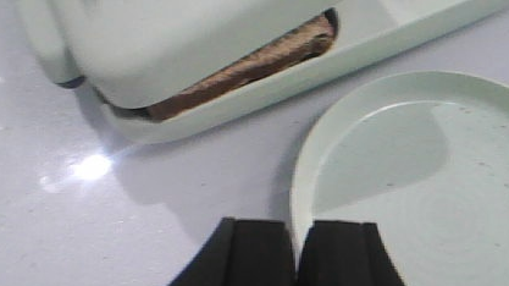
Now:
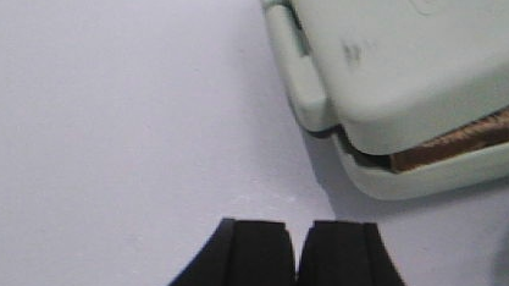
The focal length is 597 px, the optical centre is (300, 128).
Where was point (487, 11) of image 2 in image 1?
out of view
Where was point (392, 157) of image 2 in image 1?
[150, 108]
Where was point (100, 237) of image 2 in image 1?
out of view
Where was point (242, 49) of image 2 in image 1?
out of view
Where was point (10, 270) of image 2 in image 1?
out of view
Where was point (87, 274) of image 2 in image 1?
out of view
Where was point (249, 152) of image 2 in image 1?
[1, 94]
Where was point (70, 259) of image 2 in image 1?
out of view
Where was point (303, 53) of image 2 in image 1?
out of view
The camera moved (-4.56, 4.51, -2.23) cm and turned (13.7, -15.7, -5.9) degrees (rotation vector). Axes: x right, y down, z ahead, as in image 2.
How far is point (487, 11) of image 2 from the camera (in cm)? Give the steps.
Match in image 1: out of view, so can't triangulate
Depth ≈ 33.2 cm
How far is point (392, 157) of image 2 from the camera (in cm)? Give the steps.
Match in image 1: (150, 108)
Lens distortion: small
Corrected for the turn = (150, 108) rotated by (-13.7, 15.7, 5.9) degrees = (311, 245)
Shift in y = 245 − 157 = 88 px
Pixels from centre = 245 − 128 = 117 px
Depth = (focal length × move down − pixels from centre × move ahead) / shift = (597 × 4.51 − 117 × (-2.23)) / 88 = (2692.47 − (-260.91)) / 88 = 2953.38 / 88 = 33.6 cm
